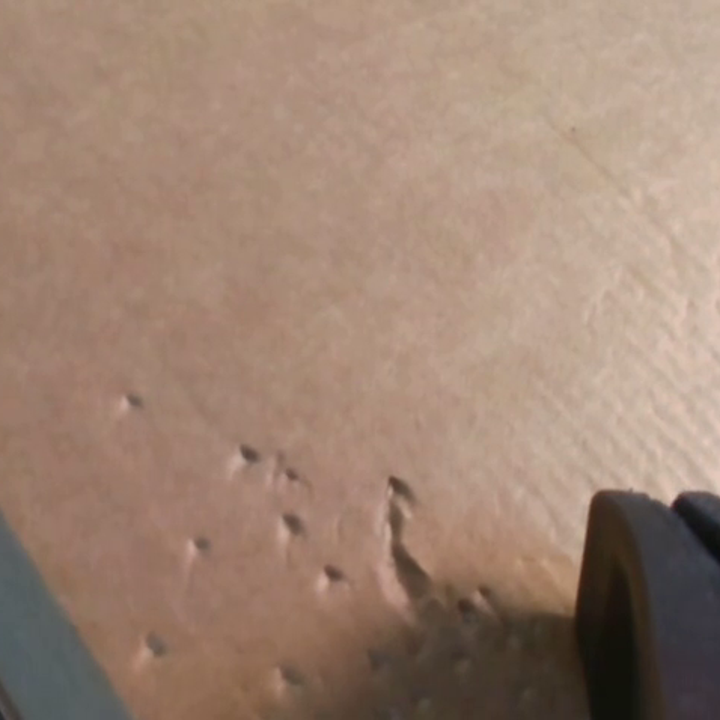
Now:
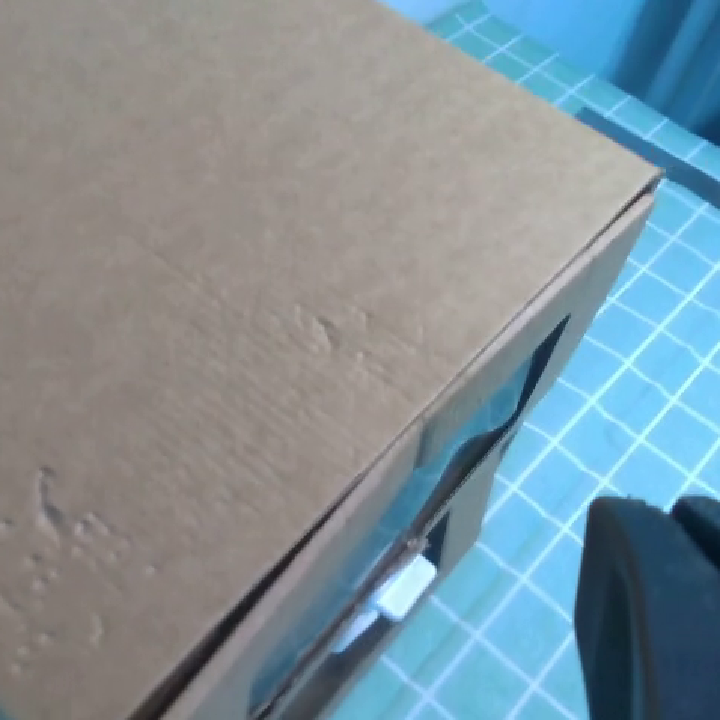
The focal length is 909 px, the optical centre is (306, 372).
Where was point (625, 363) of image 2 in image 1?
out of view
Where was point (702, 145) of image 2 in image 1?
out of view
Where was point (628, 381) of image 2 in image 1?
out of view
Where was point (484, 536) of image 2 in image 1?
hidden
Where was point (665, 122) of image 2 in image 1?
out of view
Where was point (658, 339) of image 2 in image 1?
out of view
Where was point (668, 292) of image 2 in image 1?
out of view
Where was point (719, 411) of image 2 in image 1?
out of view
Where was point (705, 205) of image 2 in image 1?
out of view
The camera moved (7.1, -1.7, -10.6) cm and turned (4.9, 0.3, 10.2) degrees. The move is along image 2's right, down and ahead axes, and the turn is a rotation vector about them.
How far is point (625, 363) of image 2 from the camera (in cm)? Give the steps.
In image 1: out of view, so can't triangulate
Depth by eye ≈ 62.6 cm
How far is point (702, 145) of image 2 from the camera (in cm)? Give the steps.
In image 1: out of view, so can't triangulate
Depth by eye ≈ 76.7 cm
